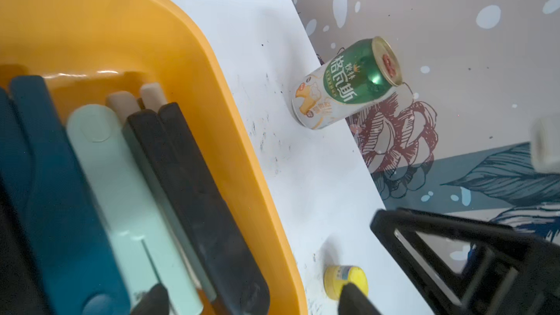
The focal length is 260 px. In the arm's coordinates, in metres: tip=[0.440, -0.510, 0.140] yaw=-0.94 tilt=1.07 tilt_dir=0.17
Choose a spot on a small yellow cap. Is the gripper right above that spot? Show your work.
Small yellow cap: pixel (337, 273)
Going straight down, the gripper lands at: (161, 288)
Offset right in the picture ≈ 0.198 m
Offset up in the picture ≈ 0.008 m
Picture right, in the arm's axes = (cos(yaw), sin(yaw)) = (cos(-0.94), sin(-0.94)) = (0.590, -0.808)
Picture up, in the arm's axes = (-sin(yaw), cos(yaw)) = (0.808, 0.590)
Move = offset right * picture right + offset up * picture up = 0.198 * (0.590, -0.808) + 0.008 * (0.808, 0.590) = (0.123, -0.155) m
Goal = tip + move = (0.440, -0.510) + (0.123, -0.155) = (0.563, -0.665) m
Length of the move = sqrt(0.123^2 + (-0.155)^2) = 0.198 m
Lined up (within 0.02 m)? 0.198 >= 0.02, so no
